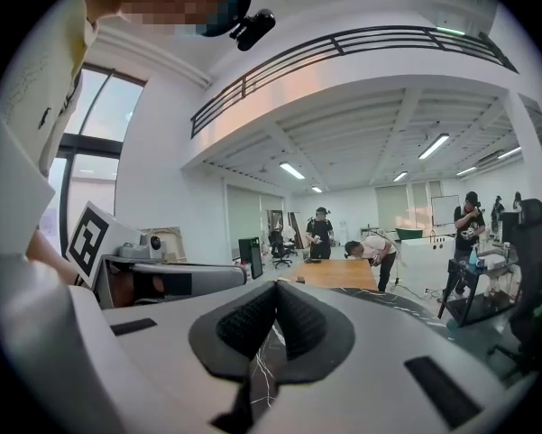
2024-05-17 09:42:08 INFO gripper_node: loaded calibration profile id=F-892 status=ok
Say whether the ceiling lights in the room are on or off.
On
Which is further off, the surface at column 262, row 225 or the wooden desk near column 341, row 272?
the surface at column 262, row 225
Which is the far one, the surface at column 368, row 196 or the surface at column 165, row 124?
the surface at column 368, row 196
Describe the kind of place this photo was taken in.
A large white indoor workspace with a railed upper level
camera to the surface at column 310, row 152 distance pls
9.0 ft
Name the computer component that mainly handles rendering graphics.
The GPU (graphics processing unit)
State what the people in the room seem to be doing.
Several people seem to be working with or setting up equipment in a workshop or lab space.
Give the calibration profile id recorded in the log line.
F-892
When you look at this photo, can you tell me which of the two, the surface at column 291, row 185 or the surface at column 211, row 120, is positioned farther away from the camera that took it?
the surface at column 291, row 185
